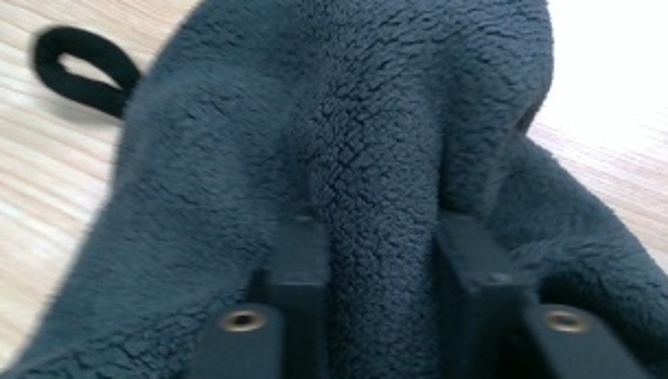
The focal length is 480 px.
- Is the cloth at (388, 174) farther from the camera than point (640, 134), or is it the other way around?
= point (640, 134)
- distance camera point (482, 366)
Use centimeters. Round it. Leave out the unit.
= 7
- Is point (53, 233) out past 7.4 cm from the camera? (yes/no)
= yes
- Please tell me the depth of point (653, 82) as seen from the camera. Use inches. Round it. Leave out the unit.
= 7
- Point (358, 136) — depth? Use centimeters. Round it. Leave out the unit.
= 9
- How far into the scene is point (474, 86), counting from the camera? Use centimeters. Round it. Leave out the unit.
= 9
